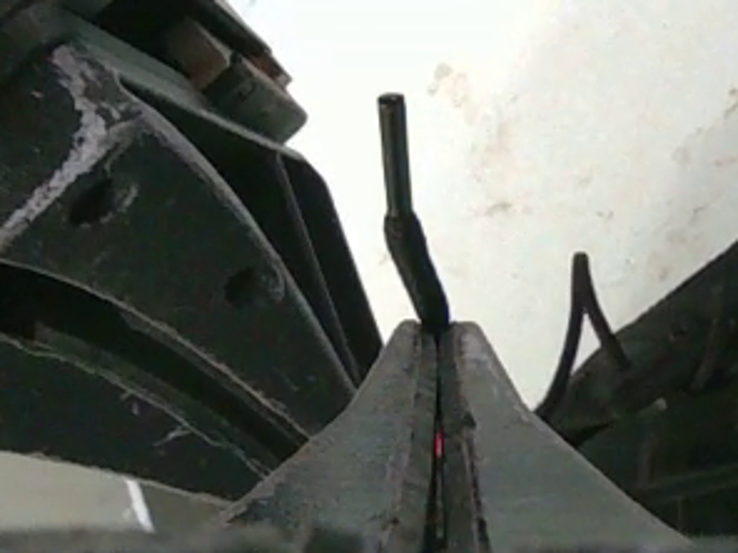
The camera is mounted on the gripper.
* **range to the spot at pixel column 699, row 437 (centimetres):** 25.1
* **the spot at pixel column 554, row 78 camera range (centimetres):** 42.4
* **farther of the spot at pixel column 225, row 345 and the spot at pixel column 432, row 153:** spot at pixel column 432, row 153
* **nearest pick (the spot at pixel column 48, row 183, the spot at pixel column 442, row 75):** spot at pixel column 48, row 183
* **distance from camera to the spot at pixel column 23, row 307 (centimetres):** 14.5
